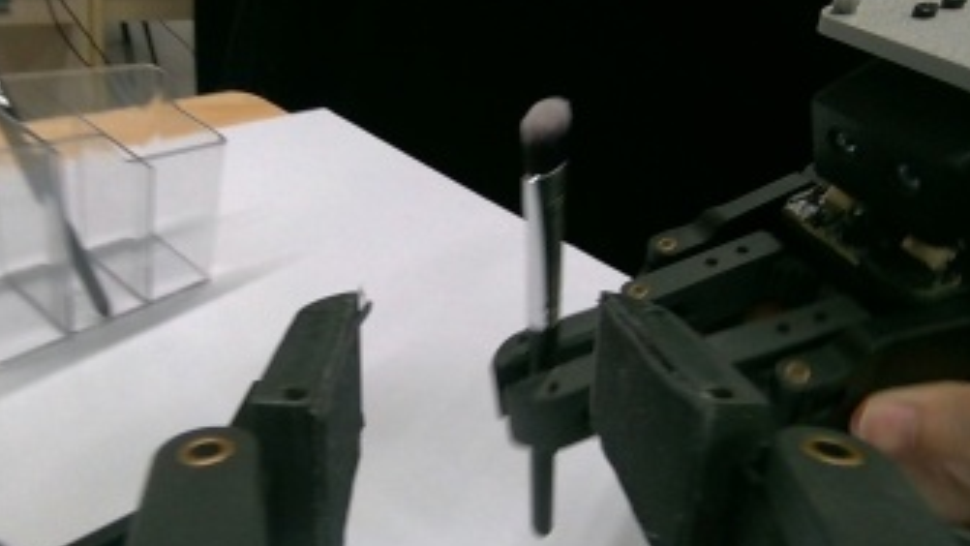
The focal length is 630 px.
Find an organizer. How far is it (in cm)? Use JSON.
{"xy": [88, 172], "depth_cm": 25.3}
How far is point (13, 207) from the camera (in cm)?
23.7
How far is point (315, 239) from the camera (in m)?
0.417
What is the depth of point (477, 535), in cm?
26.6
